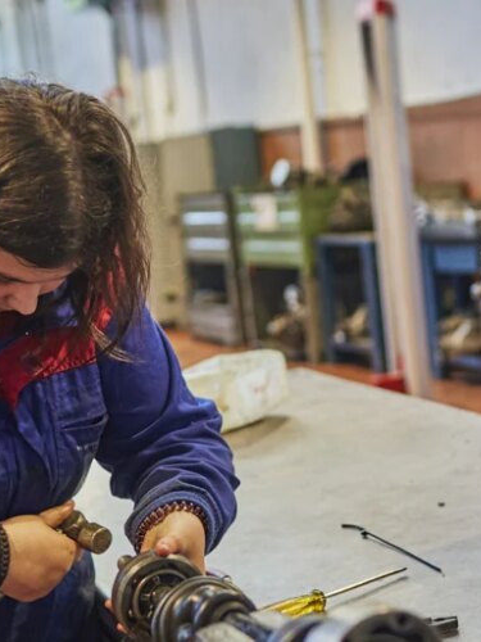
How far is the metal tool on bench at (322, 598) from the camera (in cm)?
108.6
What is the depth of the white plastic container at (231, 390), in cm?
196.1
